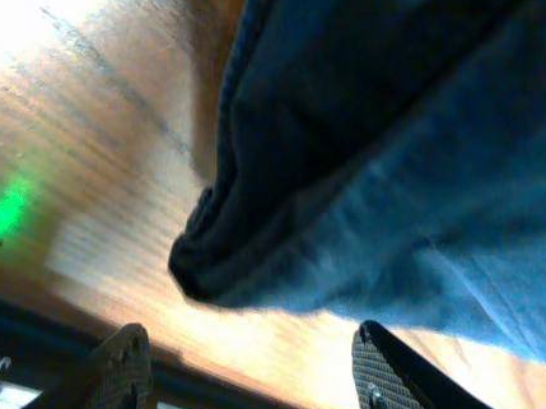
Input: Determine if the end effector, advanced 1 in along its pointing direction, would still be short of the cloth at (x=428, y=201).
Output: No
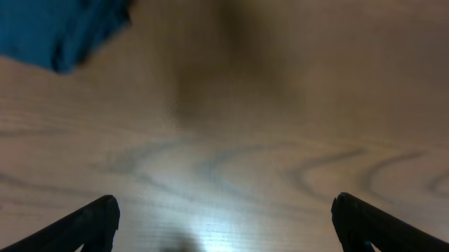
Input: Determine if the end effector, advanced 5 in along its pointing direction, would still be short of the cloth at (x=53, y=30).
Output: Yes
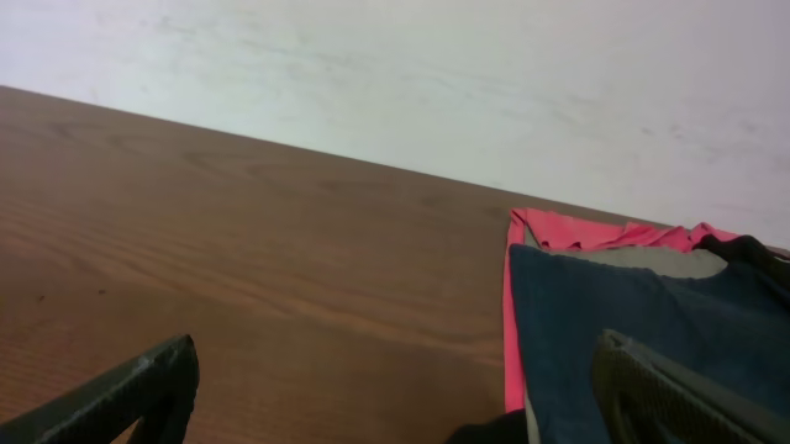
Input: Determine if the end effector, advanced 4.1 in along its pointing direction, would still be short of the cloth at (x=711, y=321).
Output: Yes
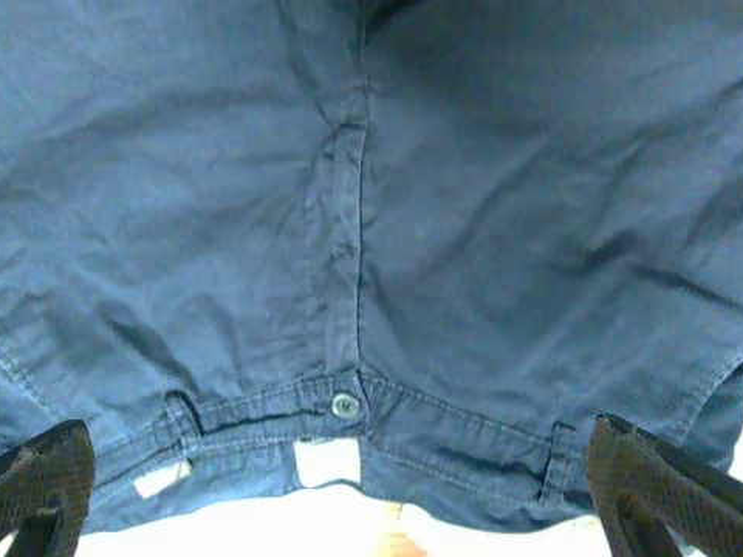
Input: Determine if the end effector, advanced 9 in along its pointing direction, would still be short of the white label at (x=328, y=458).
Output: No
